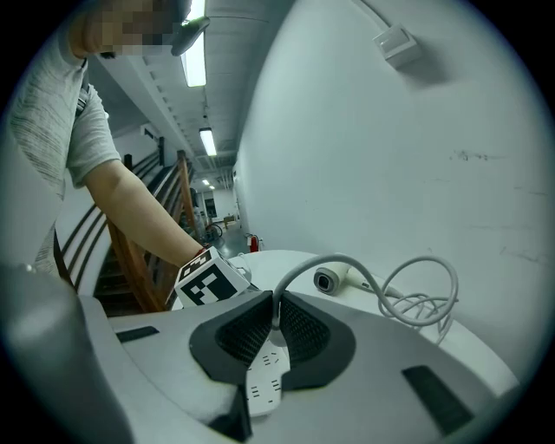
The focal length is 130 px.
- From where this photo was taken, how far away is the point at [203, 109] in centimeters?
= 145
- Compared to the point at [308, 204], how much farther from the lens is the point at [217, 215] in centimeters?
= 306
- Is the point at [312, 163] further away from the camera than the point at [219, 137]? Write 1 for yes and 0 for no.
= 0
- What's the distance to the point at [375, 139] from the camera position in centimeters?
= 25
